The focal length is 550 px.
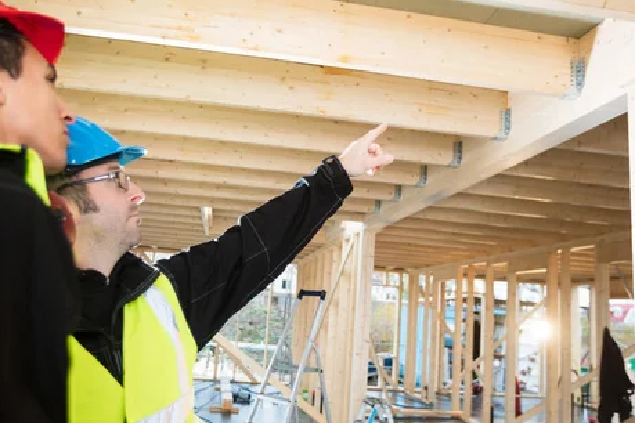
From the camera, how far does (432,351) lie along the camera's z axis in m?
11.7

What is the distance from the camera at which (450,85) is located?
3.67 m

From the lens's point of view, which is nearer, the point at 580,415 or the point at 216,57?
the point at 216,57

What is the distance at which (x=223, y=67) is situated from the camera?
338cm

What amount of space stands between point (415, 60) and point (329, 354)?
5571 millimetres

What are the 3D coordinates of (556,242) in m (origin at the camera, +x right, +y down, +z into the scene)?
(3.25, 0.42, 7.58)

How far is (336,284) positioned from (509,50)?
480 cm

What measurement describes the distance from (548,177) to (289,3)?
2931 mm

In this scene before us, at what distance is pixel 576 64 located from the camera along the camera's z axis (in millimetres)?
2987

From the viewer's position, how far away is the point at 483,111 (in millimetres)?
3734

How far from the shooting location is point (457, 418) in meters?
9.81

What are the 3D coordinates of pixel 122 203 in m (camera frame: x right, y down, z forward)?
(-0.44, -0.02, 1.23)

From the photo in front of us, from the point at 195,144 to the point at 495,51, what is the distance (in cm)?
277

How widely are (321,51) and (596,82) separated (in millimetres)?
1417

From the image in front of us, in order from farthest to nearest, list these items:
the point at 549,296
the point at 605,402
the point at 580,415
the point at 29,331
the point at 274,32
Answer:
the point at 580,415 > the point at 549,296 > the point at 605,402 > the point at 274,32 > the point at 29,331

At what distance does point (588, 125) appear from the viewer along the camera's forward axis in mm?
3070

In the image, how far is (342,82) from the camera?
3.53 meters

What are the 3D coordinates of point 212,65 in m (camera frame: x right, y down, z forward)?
(-0.65, -0.90, 3.37)

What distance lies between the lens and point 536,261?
8.04 m

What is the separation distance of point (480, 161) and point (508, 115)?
1.48 feet

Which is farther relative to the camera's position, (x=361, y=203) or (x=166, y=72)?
(x=361, y=203)

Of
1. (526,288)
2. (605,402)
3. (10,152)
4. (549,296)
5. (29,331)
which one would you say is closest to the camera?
(29,331)

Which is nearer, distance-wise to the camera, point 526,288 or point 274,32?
point 274,32
